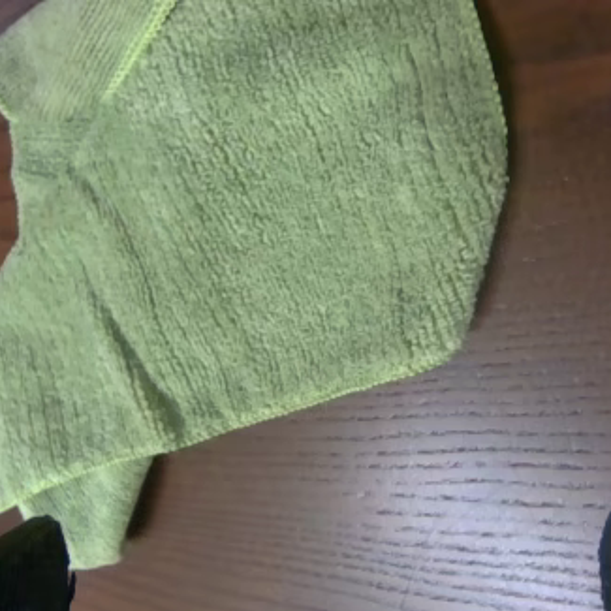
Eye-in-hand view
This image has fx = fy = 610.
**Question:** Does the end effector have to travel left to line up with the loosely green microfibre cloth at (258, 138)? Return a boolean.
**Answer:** True

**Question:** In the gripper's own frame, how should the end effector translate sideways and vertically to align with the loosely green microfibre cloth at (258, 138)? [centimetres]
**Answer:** 2.1 cm left, 4.8 cm up

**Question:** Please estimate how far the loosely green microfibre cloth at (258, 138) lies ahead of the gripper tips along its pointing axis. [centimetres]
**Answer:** 12.8 cm

